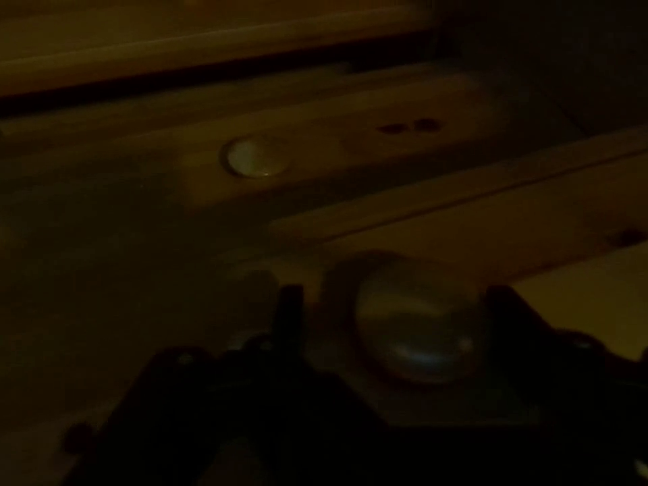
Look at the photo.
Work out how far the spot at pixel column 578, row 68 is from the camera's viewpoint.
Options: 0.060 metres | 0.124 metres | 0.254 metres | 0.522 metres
0.522 metres
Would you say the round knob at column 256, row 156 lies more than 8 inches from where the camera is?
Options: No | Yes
Yes
